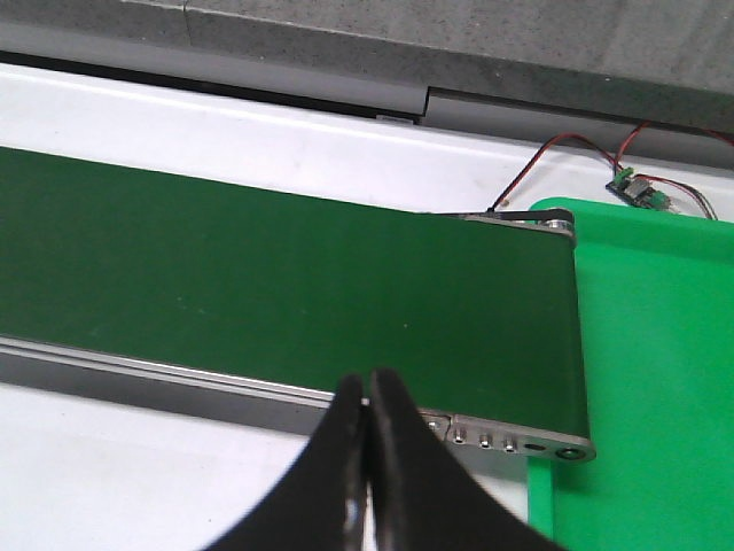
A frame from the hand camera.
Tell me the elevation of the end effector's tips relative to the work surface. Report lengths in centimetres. 25.2 cm
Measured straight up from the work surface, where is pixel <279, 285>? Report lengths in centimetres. 6.6 cm
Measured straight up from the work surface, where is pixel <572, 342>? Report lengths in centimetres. 6.7 cm
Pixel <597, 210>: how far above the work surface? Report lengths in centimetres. 3.0 cm
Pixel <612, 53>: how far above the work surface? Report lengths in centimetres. 9.2 cm
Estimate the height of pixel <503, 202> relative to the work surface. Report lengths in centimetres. 0.0 cm
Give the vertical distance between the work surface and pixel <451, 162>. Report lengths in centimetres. 0.0 cm
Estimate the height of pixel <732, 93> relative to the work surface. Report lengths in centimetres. 9.2 cm
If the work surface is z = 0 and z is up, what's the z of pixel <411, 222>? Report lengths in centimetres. 6.6 cm
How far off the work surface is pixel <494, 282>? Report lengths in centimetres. 6.6 cm
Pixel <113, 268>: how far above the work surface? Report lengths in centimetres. 6.7 cm
